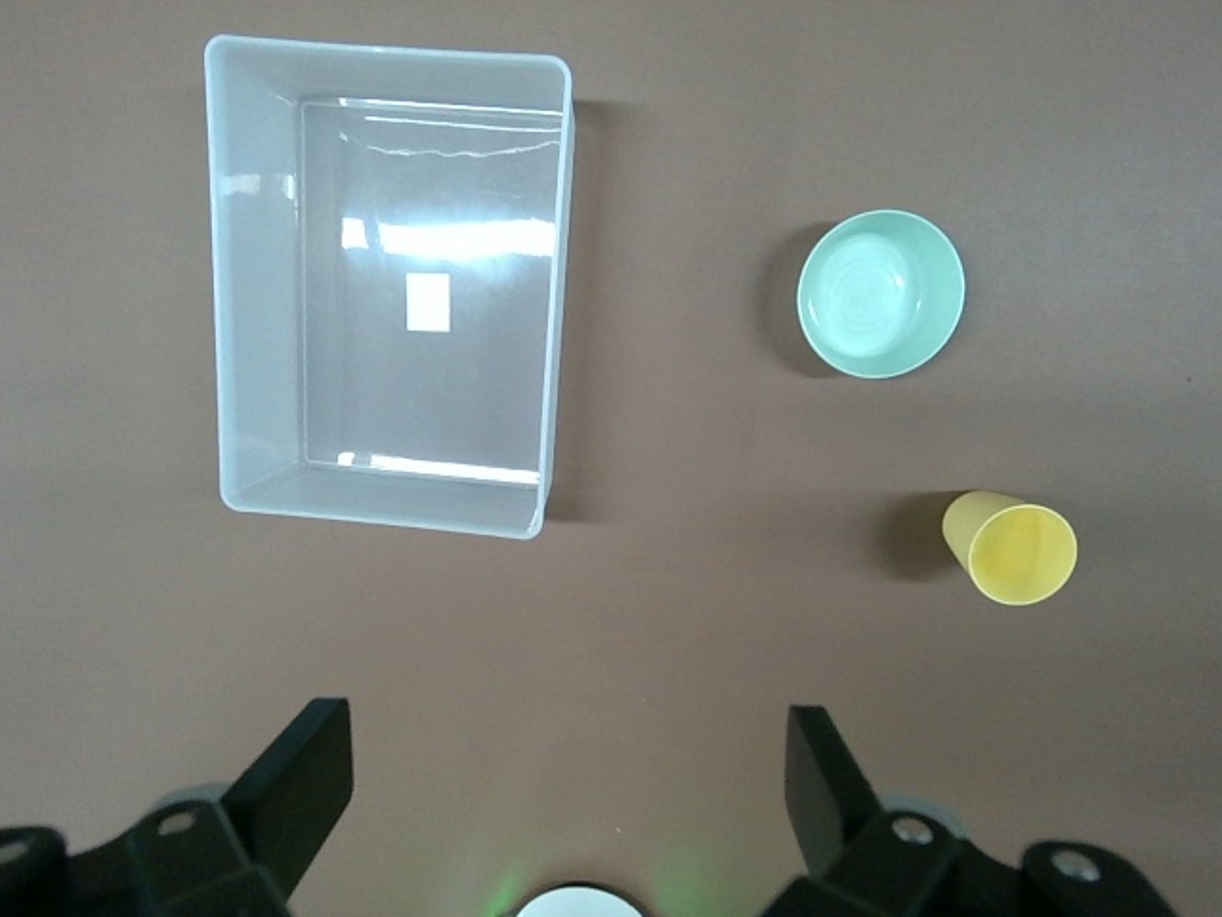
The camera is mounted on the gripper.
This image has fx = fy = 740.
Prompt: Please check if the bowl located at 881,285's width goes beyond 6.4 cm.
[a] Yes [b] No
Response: a

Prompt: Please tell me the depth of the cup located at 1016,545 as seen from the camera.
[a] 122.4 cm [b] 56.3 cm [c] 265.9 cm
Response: b

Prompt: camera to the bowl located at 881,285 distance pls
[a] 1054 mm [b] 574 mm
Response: b

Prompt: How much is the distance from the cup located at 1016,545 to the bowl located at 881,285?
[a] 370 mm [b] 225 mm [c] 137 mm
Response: b

